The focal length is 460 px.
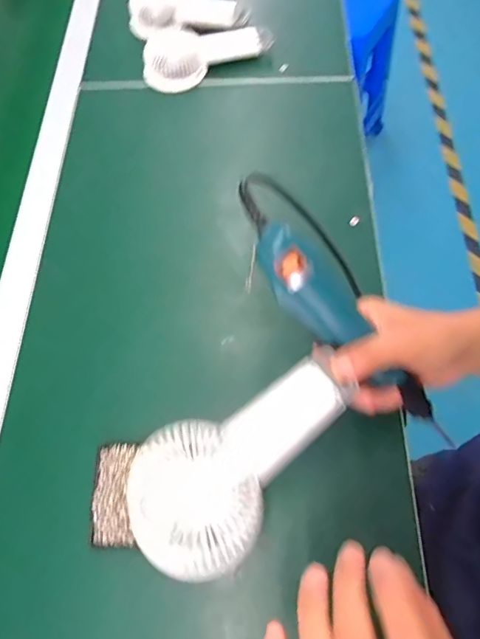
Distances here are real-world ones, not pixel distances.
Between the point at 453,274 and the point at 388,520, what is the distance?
1238mm

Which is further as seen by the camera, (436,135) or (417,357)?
(436,135)

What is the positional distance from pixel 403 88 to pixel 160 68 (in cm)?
105.1

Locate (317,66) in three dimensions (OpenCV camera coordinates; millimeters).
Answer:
(249, -810, 1483)

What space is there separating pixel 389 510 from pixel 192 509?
217 mm

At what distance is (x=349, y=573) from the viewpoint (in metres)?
0.236

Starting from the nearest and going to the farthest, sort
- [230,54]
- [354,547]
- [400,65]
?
[354,547] → [230,54] → [400,65]

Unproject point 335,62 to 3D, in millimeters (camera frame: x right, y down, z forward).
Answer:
(295, -793, 1432)

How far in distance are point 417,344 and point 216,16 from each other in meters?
0.593

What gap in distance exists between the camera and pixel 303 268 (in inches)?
13.46

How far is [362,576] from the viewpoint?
0.234 metres

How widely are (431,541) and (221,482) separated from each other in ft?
0.934

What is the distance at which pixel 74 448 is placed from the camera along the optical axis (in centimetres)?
48.3

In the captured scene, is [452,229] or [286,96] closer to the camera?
[286,96]

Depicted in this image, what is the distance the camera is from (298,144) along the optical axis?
0.728 m

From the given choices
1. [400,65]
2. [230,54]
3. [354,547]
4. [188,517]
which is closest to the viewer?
[354,547]

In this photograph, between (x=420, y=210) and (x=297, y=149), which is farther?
(x=420, y=210)

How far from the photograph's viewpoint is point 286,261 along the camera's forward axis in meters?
0.338

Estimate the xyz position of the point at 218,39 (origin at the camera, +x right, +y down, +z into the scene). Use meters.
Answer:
(-0.030, -0.392, 0.650)

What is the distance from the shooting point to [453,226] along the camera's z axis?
148.2 cm

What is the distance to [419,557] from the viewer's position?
0.404 m

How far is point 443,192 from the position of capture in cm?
147.5

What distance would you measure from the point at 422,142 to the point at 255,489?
145.6 centimetres
